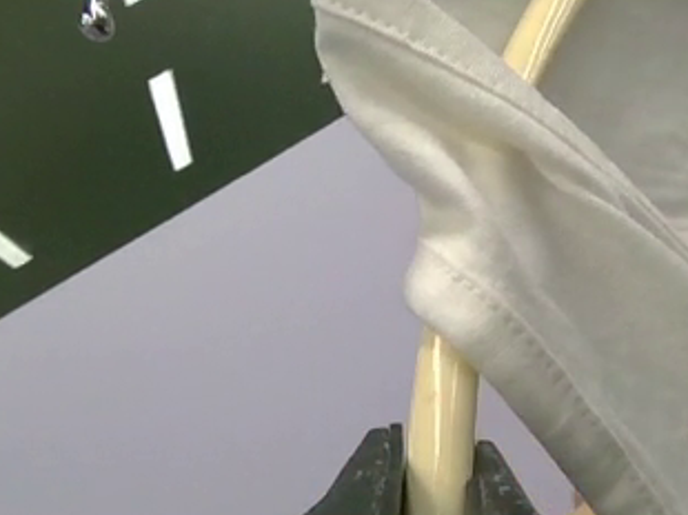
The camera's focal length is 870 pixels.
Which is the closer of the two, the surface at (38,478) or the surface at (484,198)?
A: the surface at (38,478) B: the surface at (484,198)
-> B
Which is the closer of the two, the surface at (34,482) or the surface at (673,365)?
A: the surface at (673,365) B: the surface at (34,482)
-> A
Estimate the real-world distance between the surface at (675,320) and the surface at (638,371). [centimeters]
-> 1.2 cm
